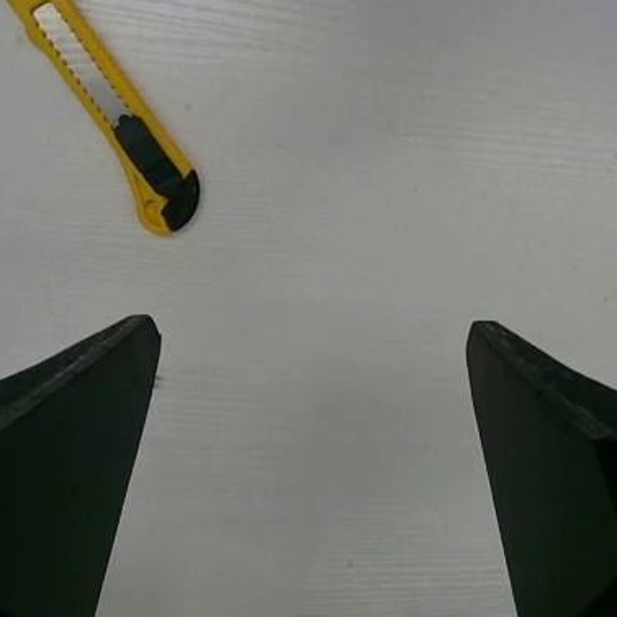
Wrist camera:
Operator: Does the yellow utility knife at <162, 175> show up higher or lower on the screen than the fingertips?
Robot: Higher
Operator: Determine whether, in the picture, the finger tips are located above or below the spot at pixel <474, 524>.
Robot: Above
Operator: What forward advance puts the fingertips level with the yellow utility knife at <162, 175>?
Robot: 0.124 metres
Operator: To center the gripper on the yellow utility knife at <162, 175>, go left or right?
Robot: Left
